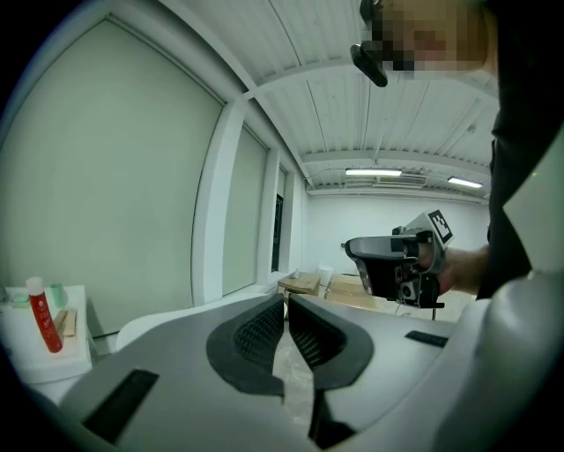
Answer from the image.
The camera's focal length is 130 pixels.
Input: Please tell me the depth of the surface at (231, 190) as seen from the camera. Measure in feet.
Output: 4.7
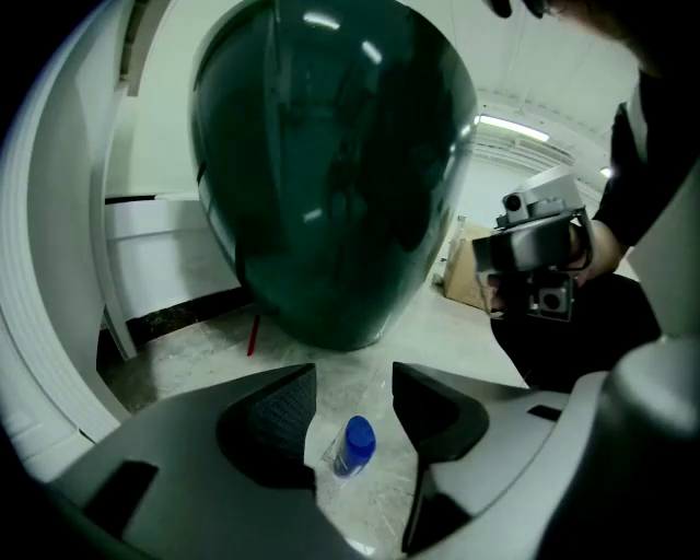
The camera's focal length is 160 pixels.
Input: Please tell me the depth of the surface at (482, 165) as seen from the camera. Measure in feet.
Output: 8.4
